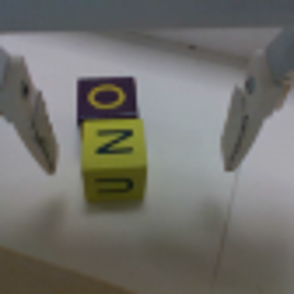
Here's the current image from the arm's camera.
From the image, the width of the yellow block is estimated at 1.3 inches.
